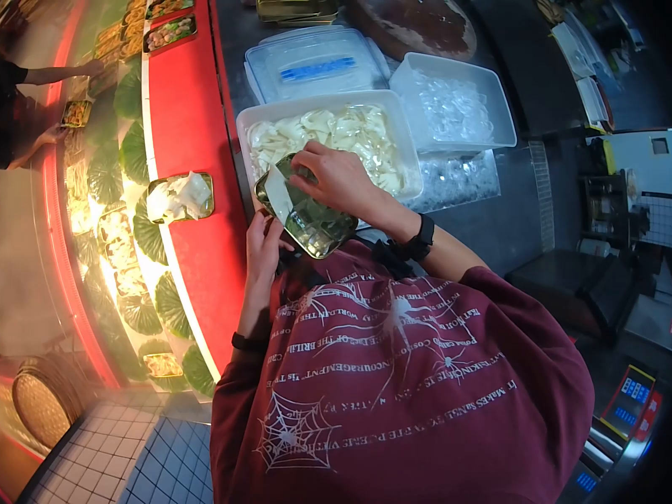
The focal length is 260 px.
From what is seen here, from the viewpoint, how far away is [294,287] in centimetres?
45.6

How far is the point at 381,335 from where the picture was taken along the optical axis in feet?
0.90

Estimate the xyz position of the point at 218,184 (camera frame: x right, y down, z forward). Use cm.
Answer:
(-27.3, -15.9, 55.1)

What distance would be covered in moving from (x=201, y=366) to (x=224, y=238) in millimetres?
520

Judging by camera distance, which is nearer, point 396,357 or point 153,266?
point 396,357

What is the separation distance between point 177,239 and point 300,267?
1.057 feet

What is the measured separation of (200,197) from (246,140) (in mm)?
162

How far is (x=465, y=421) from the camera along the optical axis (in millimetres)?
155

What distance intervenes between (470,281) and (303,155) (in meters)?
0.29

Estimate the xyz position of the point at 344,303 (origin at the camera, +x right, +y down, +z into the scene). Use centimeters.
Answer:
(1.1, 6.4, 31.5)

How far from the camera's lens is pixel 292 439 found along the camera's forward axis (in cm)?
18.8

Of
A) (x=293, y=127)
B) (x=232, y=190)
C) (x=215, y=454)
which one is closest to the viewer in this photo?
(x=215, y=454)

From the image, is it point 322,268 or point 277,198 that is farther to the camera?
point 322,268

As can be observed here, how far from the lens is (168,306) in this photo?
70.4cm

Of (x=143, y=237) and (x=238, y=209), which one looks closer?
(x=238, y=209)

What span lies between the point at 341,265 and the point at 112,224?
0.82m

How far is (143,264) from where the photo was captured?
2.166 feet

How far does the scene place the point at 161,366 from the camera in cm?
76.5

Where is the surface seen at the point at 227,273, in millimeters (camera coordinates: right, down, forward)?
(-260, 52, 583)

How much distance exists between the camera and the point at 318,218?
440mm

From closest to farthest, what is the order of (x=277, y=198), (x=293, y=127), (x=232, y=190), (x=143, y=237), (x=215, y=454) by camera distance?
(x=215, y=454), (x=277, y=198), (x=293, y=127), (x=232, y=190), (x=143, y=237)

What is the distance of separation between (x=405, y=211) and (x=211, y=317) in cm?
52.1

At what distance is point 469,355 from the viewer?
0.725 ft
